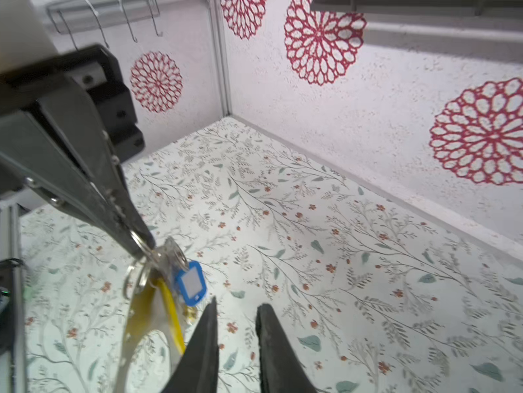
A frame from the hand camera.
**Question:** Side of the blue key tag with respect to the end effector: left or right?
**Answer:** Left

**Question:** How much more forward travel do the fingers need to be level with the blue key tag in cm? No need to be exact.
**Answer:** 3 centimeters

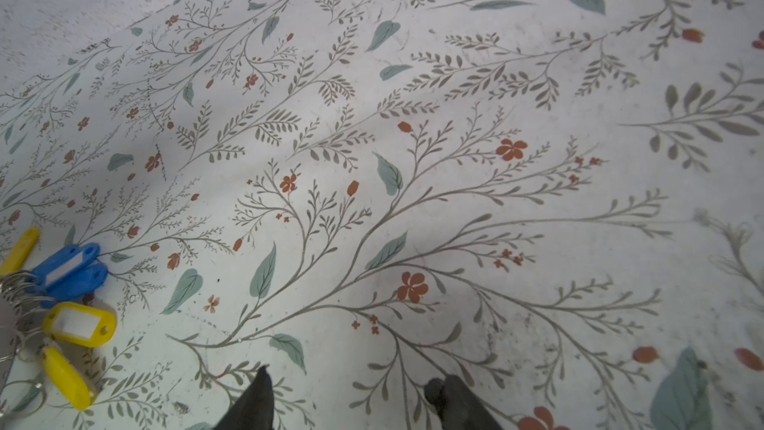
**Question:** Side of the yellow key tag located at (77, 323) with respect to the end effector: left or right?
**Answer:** Left

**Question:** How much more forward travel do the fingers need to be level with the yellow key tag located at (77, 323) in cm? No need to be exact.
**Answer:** 8 centimeters

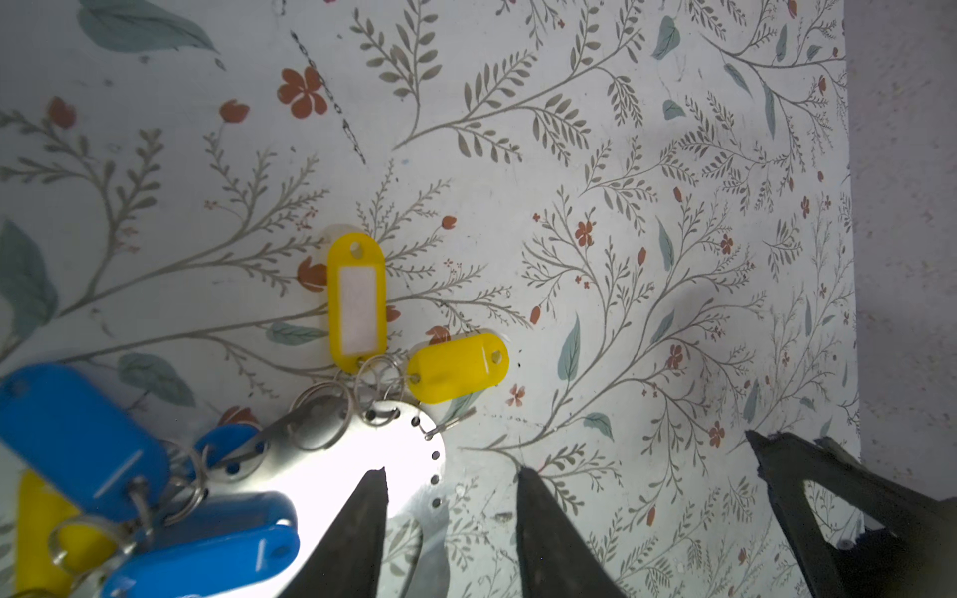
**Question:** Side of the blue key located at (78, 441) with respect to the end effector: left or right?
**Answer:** Left

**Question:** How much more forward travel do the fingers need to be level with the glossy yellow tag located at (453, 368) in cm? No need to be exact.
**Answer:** 5 centimeters

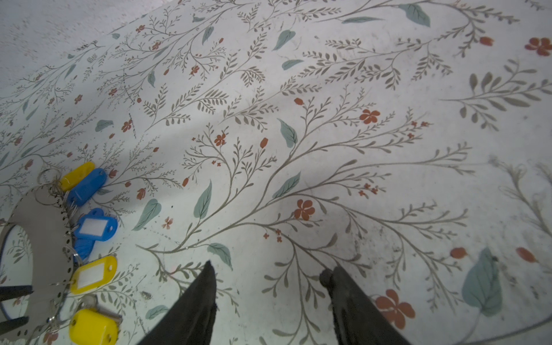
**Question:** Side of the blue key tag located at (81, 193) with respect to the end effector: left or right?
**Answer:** Left

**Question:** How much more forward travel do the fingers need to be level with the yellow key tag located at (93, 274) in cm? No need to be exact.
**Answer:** 6 centimeters

